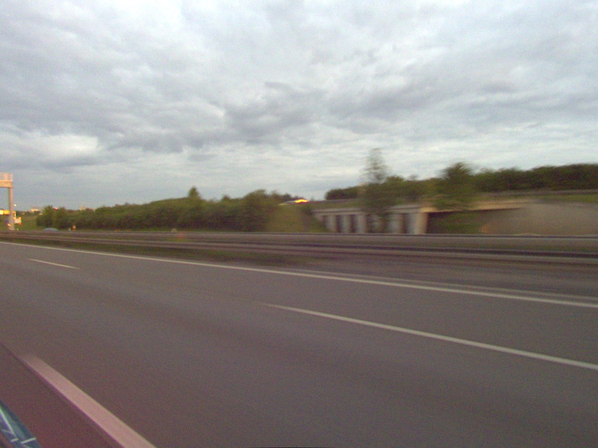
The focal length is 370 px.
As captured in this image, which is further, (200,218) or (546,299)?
(200,218)

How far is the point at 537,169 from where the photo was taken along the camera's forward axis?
210ft

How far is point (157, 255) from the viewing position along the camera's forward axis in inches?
773

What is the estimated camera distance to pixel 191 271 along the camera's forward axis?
13073 mm

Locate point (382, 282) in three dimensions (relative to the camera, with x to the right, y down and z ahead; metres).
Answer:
(2.20, 1.50, 9.90)

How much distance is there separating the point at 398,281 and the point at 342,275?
6.51 feet

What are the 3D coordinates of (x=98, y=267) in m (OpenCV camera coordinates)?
(-8.19, 1.73, 15.14)

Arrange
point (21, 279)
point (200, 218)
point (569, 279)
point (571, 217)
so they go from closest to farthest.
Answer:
1. point (569, 279)
2. point (21, 279)
3. point (571, 217)
4. point (200, 218)

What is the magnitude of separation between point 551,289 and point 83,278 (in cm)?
1278

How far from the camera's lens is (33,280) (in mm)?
11043

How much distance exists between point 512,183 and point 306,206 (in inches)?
1446

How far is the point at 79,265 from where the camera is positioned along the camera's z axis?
636 inches

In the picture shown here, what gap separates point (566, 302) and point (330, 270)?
21.9 ft

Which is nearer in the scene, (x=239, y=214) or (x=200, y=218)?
(x=239, y=214)

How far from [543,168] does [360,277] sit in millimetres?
65552

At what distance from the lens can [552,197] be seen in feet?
164

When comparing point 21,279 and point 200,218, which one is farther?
point 200,218

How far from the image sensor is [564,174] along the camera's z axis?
200 ft

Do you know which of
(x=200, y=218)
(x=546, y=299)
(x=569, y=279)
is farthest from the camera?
(x=200, y=218)

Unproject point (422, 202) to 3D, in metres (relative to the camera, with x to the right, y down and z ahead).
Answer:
(17.76, -2.94, 54.07)

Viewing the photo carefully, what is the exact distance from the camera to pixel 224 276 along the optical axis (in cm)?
1167

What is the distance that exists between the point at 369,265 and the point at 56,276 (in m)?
10.7

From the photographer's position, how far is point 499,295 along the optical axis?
7.86m
